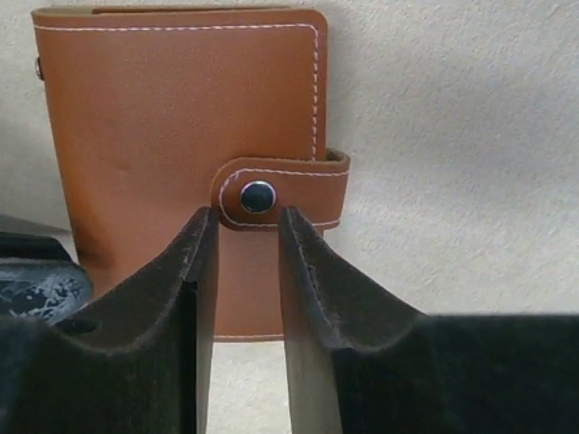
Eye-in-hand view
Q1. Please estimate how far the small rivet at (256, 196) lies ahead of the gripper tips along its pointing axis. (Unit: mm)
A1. 12

